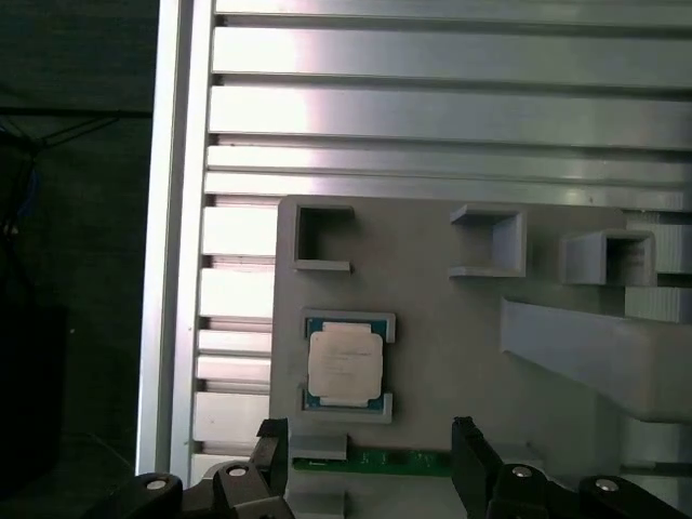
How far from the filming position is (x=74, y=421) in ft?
3.676

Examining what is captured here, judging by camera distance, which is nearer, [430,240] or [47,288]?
[430,240]

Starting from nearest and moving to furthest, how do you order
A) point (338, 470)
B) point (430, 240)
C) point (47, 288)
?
point (338, 470) < point (430, 240) < point (47, 288)

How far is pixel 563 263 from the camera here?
262 millimetres

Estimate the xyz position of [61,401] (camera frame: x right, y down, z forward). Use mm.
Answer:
(-748, 364, 1123)

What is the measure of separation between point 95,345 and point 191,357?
1.030 m

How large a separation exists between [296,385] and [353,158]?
0.148 meters

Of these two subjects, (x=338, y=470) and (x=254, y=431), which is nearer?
(x=338, y=470)

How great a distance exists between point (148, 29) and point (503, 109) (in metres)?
1.217

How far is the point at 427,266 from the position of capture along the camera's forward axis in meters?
0.267

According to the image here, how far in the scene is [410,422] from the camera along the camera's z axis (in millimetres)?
264

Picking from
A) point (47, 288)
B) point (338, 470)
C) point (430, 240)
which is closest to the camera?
point (338, 470)

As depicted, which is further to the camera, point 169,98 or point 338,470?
point 169,98

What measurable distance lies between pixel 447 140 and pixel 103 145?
3.793 feet

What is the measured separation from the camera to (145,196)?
1.142m

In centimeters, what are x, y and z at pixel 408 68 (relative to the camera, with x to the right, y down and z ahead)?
(4.2, -12.6, 27.6)

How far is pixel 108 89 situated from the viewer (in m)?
1.159

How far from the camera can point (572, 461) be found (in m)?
0.262

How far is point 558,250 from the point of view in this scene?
26.5 cm

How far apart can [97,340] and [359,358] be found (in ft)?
3.635

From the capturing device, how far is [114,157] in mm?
1148

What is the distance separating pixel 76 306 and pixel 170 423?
41.24 inches

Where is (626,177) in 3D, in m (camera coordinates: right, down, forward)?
(0.181, -0.055, 0.271)
